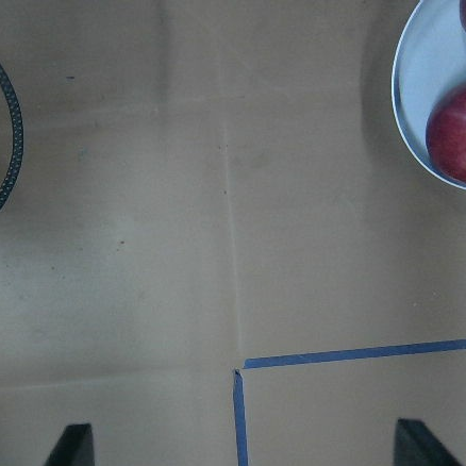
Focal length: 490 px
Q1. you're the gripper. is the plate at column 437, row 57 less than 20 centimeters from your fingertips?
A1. No

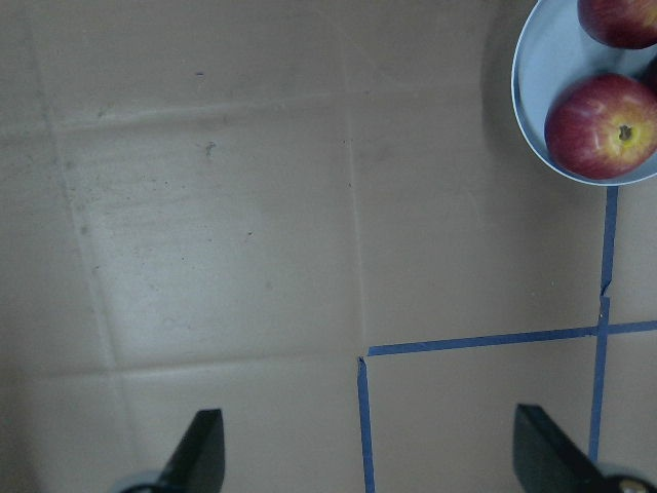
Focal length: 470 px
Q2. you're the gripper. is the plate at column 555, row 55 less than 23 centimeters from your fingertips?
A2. No

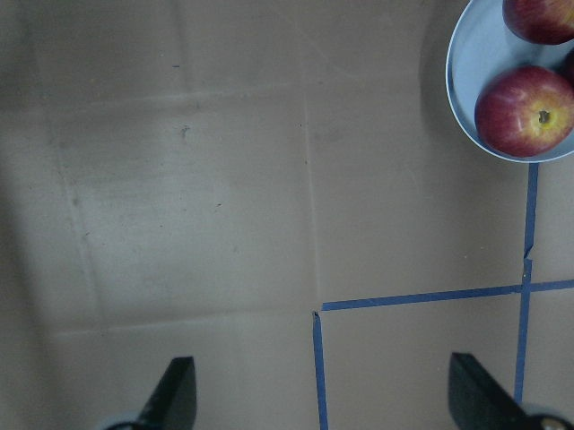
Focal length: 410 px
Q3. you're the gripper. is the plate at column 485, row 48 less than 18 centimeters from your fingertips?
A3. No

